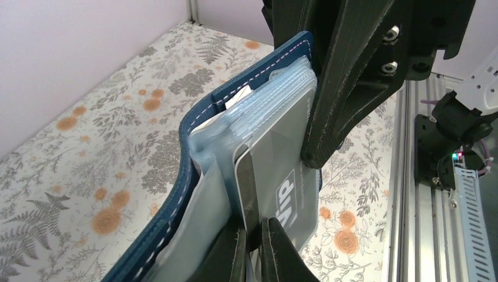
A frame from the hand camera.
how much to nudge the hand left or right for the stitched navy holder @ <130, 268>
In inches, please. 1.2 inches to the left.
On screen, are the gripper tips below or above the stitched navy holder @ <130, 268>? Above.
